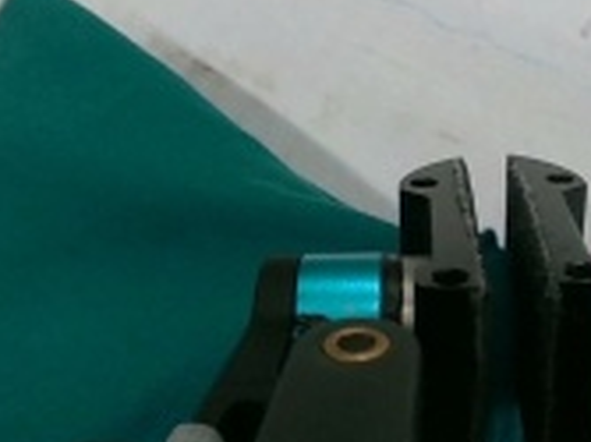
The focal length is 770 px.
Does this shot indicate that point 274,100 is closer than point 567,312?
No

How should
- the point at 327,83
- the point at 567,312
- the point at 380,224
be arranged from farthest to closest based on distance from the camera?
the point at 327,83, the point at 380,224, the point at 567,312

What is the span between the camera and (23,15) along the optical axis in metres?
0.251

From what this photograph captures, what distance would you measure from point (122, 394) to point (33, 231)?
5.4cm

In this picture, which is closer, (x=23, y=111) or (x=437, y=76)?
(x=437, y=76)

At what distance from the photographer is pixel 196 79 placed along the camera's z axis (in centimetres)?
21.4

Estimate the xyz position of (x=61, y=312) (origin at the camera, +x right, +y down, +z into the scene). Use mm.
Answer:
(-54, 22, 191)

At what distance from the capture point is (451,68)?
0.179 metres

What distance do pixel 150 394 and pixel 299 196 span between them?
53mm

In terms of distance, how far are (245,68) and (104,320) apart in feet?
0.241

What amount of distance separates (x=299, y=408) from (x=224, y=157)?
0.418 ft

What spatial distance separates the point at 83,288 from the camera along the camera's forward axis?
19.1 centimetres

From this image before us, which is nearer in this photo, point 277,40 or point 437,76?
point 437,76

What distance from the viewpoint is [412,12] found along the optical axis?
0.192 meters

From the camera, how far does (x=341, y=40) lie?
198 millimetres

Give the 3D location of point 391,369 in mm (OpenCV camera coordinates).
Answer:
(9, 14, 71)

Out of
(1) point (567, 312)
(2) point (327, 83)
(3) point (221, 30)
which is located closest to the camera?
(1) point (567, 312)

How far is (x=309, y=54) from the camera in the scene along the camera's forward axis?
0.659 ft

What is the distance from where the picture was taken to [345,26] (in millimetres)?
200

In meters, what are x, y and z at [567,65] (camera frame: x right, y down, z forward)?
(0.061, -0.035, 0.166)

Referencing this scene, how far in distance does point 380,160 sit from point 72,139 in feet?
0.277

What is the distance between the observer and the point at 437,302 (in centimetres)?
8.6
